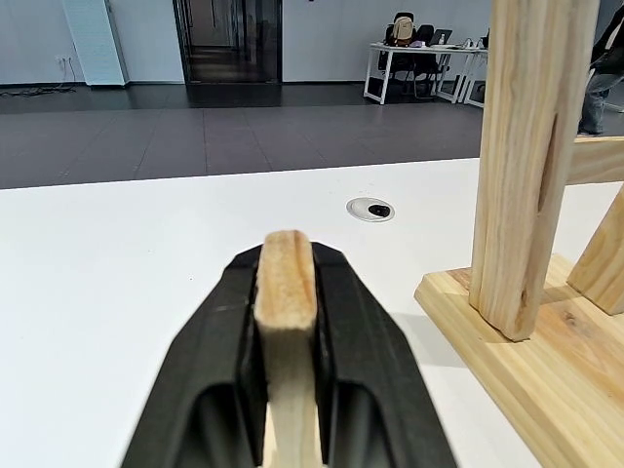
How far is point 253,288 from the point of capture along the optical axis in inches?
2.80

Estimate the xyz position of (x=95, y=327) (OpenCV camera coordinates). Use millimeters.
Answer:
(-128, 51, 179)

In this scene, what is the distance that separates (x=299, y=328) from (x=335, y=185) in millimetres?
289

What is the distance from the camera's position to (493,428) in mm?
145

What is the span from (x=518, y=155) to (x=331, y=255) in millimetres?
97

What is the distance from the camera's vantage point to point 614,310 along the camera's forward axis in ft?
0.598

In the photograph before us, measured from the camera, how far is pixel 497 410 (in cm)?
15.1

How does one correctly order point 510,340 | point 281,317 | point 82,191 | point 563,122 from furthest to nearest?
1. point 82,191
2. point 510,340
3. point 563,122
4. point 281,317

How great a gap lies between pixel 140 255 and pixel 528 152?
9.72 inches

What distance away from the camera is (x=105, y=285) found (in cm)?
20.5

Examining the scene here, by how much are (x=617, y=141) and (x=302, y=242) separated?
0.159 meters

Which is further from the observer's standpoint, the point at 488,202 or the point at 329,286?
the point at 488,202

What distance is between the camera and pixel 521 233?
0.132 metres

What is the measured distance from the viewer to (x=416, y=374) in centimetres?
5.6

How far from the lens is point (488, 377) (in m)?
0.157

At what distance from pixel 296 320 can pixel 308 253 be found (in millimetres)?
22

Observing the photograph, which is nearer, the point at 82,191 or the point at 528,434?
the point at 528,434

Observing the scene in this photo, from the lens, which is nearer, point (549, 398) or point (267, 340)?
point (267, 340)

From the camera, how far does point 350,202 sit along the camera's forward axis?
0.308 metres

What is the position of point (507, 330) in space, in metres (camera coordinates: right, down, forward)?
(0.107, 0.046, 0.158)

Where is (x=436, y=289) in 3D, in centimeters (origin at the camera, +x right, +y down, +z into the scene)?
(8.4, 3.0, 19.1)

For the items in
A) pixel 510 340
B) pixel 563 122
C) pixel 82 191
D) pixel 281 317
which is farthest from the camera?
pixel 82 191

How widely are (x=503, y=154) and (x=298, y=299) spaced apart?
0.115m
